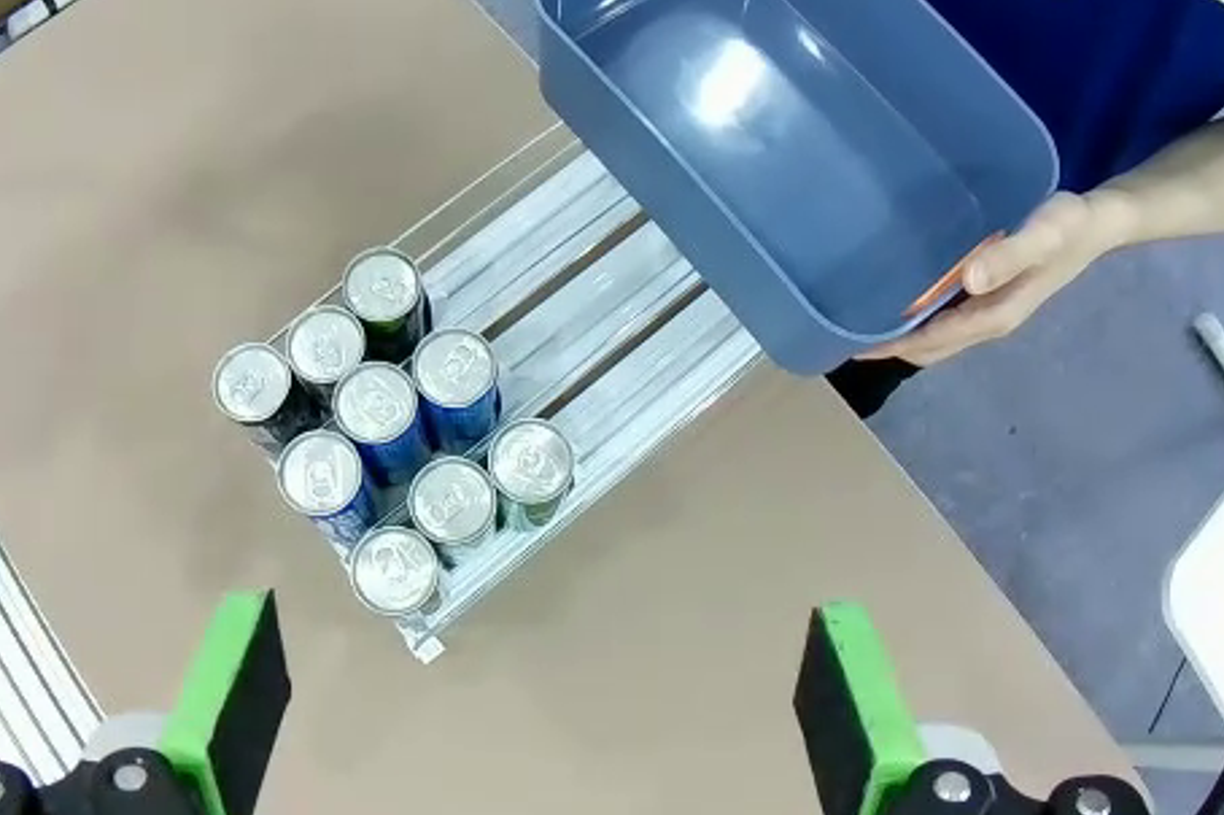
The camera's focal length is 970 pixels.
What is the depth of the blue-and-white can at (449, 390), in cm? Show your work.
True size: about 4.7 cm
Endpoints: (420, 394), (498, 386)
Apparent size = sqrt((498 - 420)^2 + (394 - 386)^2) = 78 px
Depth = focal length * true size / apparent size = 970 * 4.7 / 78 = 58.4 cm
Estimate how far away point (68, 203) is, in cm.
77.4
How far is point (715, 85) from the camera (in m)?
0.596
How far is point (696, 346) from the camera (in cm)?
74.0
